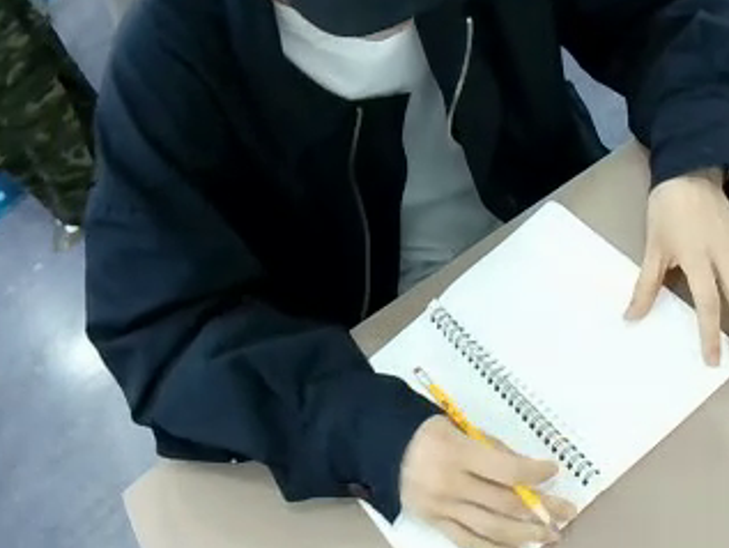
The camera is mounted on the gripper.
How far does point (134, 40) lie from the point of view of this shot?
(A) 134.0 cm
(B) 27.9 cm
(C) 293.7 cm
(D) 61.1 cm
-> D
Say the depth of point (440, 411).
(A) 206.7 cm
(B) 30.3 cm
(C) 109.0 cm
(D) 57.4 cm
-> D
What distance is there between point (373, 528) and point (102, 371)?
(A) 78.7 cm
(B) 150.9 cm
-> B
